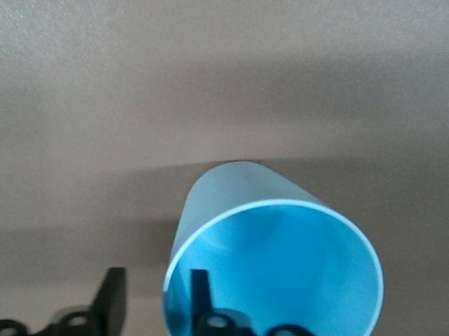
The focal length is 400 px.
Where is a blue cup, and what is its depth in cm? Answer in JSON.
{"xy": [286, 260], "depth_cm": 19.4}
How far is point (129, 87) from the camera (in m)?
0.199
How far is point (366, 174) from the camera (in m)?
0.212
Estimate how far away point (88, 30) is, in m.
0.191
